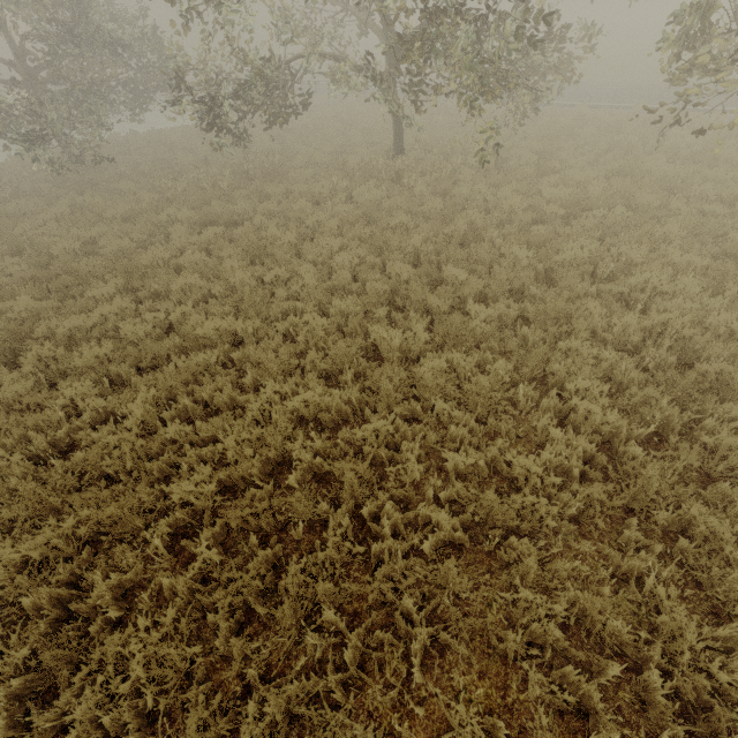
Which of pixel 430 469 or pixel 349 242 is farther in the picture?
pixel 349 242

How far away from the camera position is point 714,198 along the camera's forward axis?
873cm

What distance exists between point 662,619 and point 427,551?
1908 mm

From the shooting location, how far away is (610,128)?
13.5 meters

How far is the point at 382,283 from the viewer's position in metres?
7.39

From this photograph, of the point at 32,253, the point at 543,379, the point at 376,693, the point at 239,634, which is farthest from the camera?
the point at 32,253

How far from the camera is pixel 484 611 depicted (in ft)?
11.5

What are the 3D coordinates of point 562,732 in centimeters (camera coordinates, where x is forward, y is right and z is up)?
(287, 150, -283)

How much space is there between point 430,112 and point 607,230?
1577 centimetres

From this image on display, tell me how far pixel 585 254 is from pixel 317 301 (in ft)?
17.1

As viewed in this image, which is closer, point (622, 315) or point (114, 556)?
point (114, 556)

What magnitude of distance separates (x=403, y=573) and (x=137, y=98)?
23.1 m

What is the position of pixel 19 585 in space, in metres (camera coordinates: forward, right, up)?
(3.97, -3.77, -2.33)

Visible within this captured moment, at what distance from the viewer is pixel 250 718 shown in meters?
2.73

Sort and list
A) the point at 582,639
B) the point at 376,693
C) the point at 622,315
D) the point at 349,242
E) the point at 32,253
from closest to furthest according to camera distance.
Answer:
1. the point at 376,693
2. the point at 582,639
3. the point at 622,315
4. the point at 349,242
5. the point at 32,253

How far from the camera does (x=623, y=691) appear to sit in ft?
9.88

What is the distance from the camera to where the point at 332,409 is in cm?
530

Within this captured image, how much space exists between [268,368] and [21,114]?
17408mm

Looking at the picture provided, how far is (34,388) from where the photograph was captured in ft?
21.3

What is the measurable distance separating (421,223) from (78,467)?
8780 mm

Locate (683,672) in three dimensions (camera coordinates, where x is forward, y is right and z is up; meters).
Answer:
(2.97, 2.53, -2.45)

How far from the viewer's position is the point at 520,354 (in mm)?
5965

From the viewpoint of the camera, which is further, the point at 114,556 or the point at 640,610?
the point at 114,556
